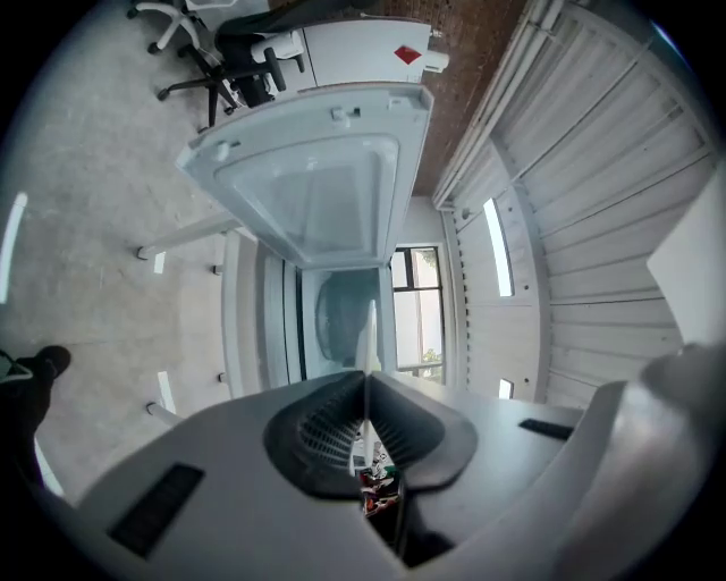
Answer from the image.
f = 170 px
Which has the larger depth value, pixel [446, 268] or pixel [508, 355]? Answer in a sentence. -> Pixel [446, 268] is farther.
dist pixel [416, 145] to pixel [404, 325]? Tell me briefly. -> approx 11.1 ft
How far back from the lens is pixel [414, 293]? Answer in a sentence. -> The camera is 10.9 ft from pixel [414, 293].
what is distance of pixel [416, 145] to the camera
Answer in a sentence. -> That's 0.4 ft.
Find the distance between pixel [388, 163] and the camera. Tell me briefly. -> 0.4 ft.
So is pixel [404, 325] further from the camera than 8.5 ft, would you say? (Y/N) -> Y
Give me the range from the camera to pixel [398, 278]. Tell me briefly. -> Around 10.9 ft.
